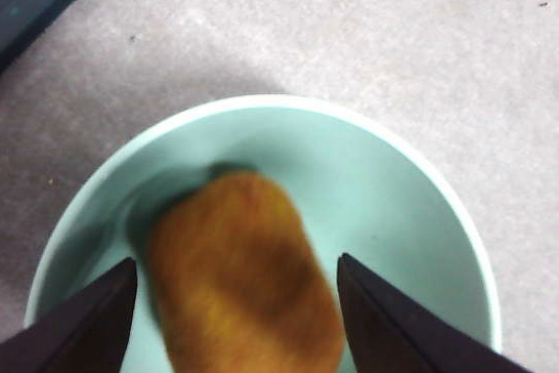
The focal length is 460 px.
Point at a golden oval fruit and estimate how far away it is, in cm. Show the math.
Location: (242, 291)
Edges: (160, 329), (320, 265)
Size in the image = sqrt((320 - 160)**2 + (329 - 265)**2) = 172 px
Real size ~ 5.0 cm
Depth = focal length * real size / size in the image = 460 * 5.0 / 172 = 13.4 cm
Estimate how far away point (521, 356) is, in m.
0.185
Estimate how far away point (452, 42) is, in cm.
19.8
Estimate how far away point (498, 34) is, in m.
0.202
